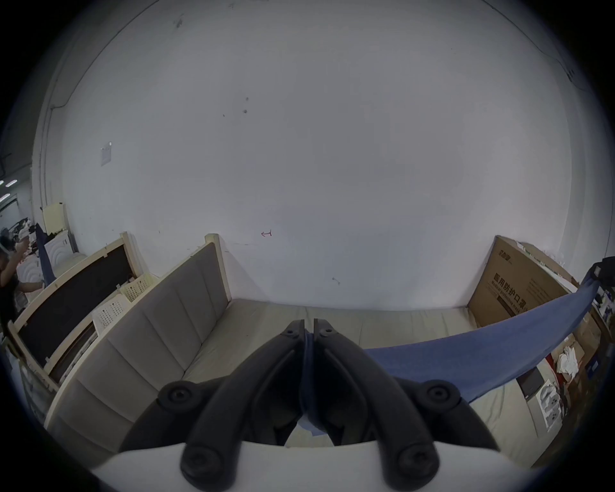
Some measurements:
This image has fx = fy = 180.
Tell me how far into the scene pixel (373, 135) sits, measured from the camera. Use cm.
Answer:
~59.8 centimeters.
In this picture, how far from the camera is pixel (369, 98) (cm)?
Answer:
~53.3 centimeters.
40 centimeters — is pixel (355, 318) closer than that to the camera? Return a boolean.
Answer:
False
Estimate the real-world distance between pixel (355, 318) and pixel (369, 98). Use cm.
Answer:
~99.5 centimeters.
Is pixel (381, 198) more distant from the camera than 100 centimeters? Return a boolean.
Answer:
False
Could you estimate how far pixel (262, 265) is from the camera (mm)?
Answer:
~898 millimeters.
